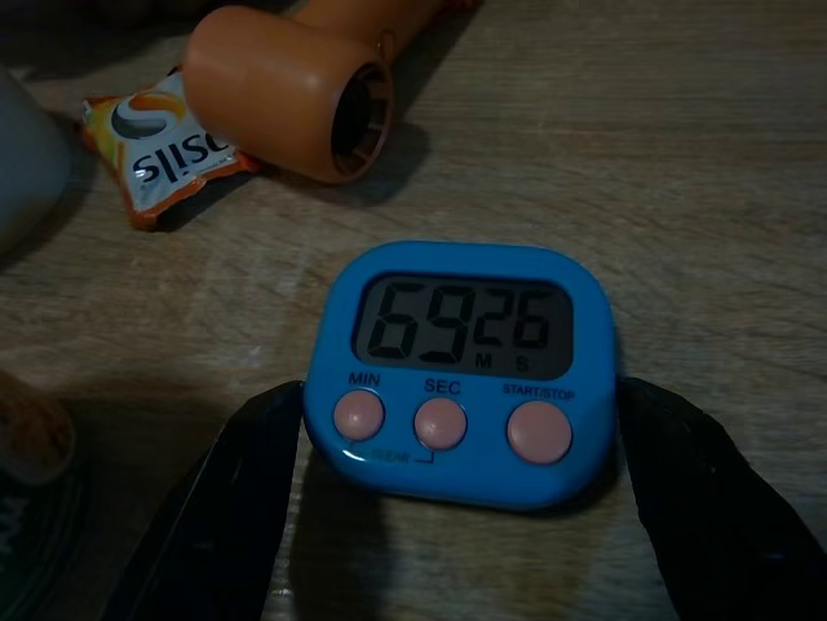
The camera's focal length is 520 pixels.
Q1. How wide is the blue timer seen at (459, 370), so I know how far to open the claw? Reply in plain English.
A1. Looks like 64mm.

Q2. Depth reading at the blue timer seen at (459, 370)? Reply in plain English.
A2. Depth: 110mm.

